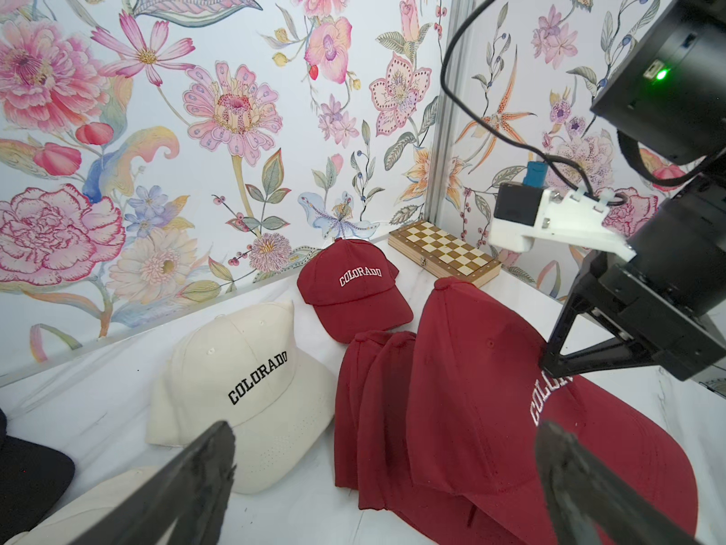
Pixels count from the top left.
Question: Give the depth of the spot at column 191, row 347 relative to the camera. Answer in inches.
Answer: The depth is 15.0 in.

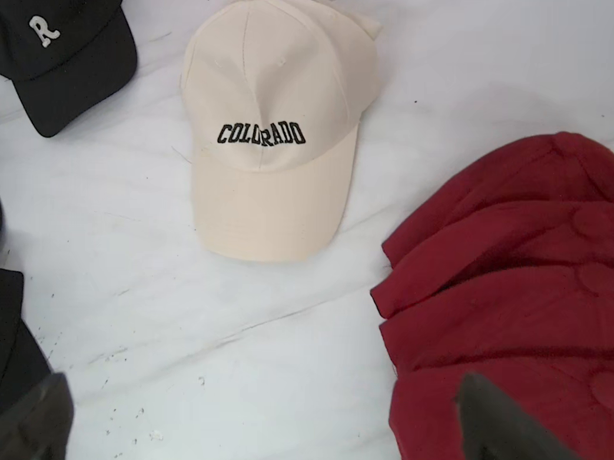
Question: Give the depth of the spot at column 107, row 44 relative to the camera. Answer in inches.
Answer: The depth is 17.6 in.

